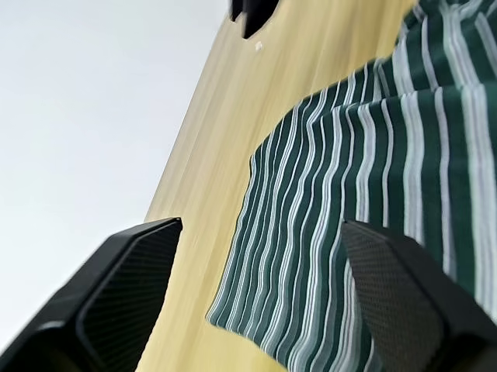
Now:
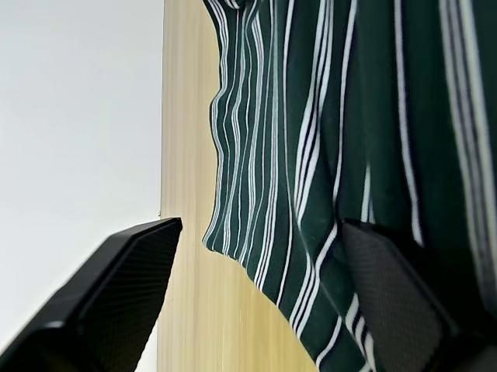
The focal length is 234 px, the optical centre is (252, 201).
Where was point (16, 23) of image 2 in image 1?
[82, 35]
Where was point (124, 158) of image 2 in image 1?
[133, 179]
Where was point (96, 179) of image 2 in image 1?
[99, 191]
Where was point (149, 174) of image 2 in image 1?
[150, 200]
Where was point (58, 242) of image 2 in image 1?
[35, 242]
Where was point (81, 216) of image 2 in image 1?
[70, 223]
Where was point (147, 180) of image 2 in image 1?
[146, 205]
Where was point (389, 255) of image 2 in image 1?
on the gripper
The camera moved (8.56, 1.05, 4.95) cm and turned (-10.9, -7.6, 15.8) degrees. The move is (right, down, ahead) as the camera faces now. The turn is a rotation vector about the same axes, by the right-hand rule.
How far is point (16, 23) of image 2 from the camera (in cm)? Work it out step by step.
In image 1: (82, 35)
Lens distortion: too large to triangulate
Depth by eye ≈ 55.2 cm
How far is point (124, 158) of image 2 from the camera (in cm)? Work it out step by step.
In image 1: (133, 179)
Lens distortion: small
With the camera's turn undone = (133, 179) rotated by (10.9, 7.6, -15.8) degrees = (160, 164)
Disparity in x = 160 - 124 = 36 px
Pixels from centre = 160 - 252 = -92 px
Depth = (focal length × move right - pixels from centre × move ahead) / disparity = (234 × 8.56 - (-92) × 4.95) / 36 = (2003.04 - (-455.4)) / 36 = 2458.44 / 36 = 68.3 cm
